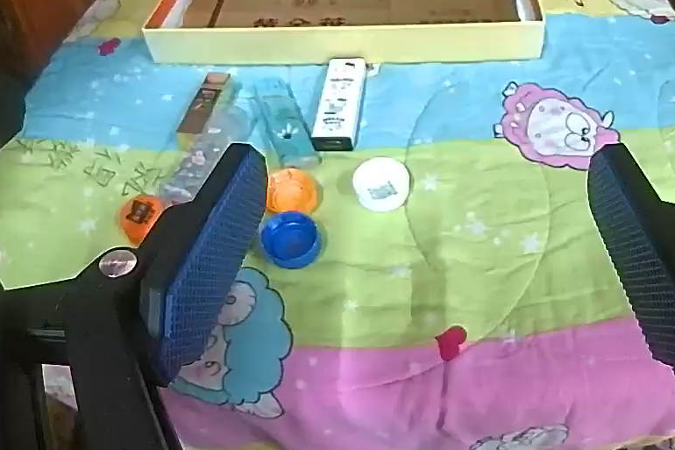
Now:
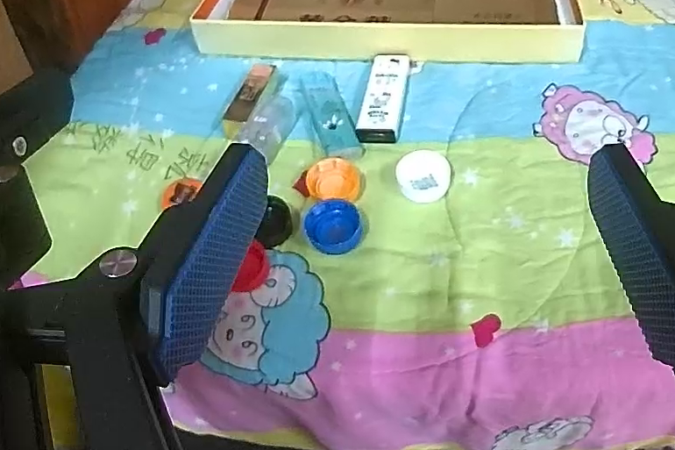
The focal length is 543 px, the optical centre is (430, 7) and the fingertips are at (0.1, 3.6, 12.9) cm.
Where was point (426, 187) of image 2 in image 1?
[385, 195]
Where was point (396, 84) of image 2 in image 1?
[352, 89]
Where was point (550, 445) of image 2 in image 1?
out of view
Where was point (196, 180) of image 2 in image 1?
[152, 194]
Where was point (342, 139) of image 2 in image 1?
[297, 148]
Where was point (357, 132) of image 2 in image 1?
[313, 141]
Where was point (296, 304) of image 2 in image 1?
[257, 322]
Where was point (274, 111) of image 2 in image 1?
[229, 121]
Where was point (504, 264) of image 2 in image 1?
[468, 273]
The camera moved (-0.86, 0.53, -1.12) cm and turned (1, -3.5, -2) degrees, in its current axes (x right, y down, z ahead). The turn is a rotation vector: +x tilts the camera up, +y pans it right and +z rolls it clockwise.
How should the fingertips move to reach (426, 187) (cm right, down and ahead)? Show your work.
Same point in image 1: (385, 195)
Lens distortion: too large to triangulate
Estimated depth ≈ 29.3 cm
Right of the camera ≈ -0.2 cm
Down from the camera ≈ 10.1 cm
From the fingertips = (right, down, depth) - fingertips = (-0.2, 10.1, 29.3) - (0.1, 3.6, 12.9) = (-0.3, 6.5, 16.4) cm
Is that point where the fingertips would close? no
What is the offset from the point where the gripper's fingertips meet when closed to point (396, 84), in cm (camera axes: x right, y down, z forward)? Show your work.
Same point in image 1: (352, 89)
Lens distortion: too large to triangulate
Estimated depth ≈ 36.1 cm
Right of the camera = (x - centre x) * depth / focal length = (396 - 430) * 36.1 / 543 = -2.3 cm
Down from the camera = (y - centre y) * depth / focal length = (84 - 7) * 36.1 / 543 = 5.1 cm
From the fingertips = (right, down, depth) - fingertips = (-2.3, 5.1, 36.1) - (0.1, 3.6, 12.9) = (-2.4, 1.5, 23.2) cm
Is that point where the fingertips would close? no
